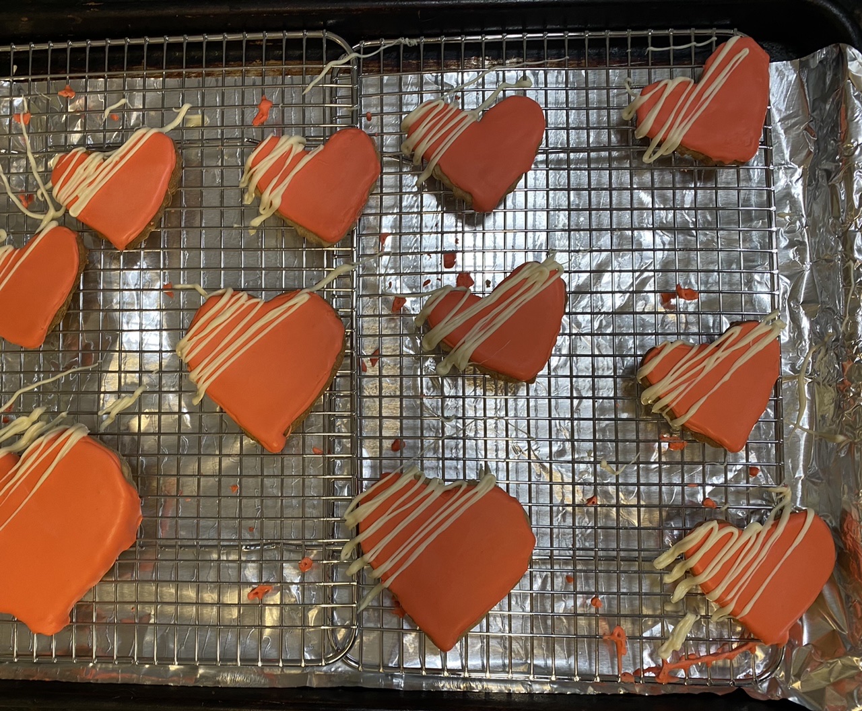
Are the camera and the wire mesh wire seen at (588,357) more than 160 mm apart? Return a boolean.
True

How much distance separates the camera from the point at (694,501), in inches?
14 in.

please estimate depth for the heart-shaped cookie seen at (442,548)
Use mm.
340 mm.

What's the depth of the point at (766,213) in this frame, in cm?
37 cm.

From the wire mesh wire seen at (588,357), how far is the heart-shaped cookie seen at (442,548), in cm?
11 cm.

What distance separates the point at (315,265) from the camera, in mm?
376 mm.

